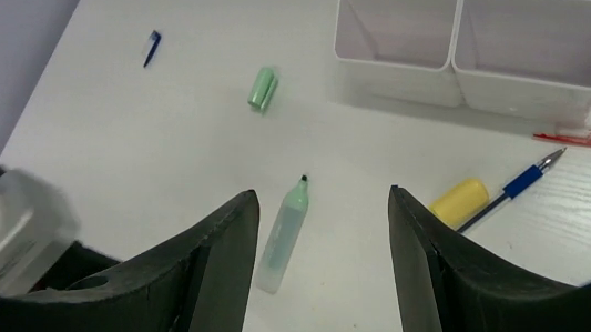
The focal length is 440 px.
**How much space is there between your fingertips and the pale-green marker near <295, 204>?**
25.1 cm

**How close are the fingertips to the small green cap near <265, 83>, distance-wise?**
30.2 cm

